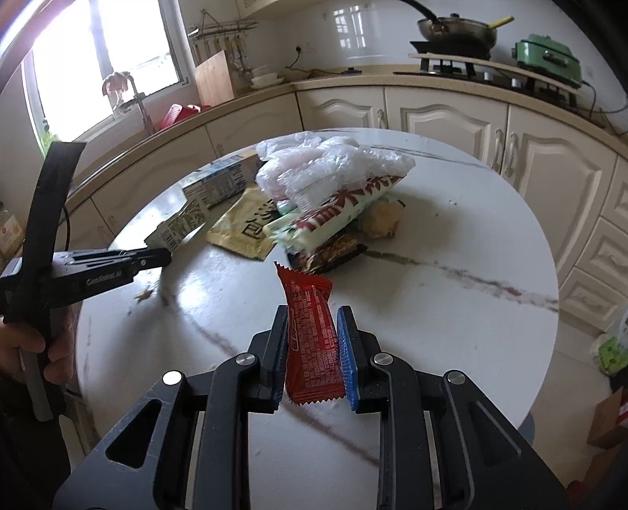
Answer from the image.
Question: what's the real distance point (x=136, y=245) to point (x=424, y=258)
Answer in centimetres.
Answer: 35.1 centimetres

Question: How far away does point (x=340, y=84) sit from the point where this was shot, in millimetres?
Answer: 723 millimetres

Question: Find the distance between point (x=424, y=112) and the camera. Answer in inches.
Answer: 24.3 inches

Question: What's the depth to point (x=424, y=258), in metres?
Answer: 0.164 metres

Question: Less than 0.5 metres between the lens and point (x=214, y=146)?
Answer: Nope

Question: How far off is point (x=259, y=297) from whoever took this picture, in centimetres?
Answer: 16.9 centimetres

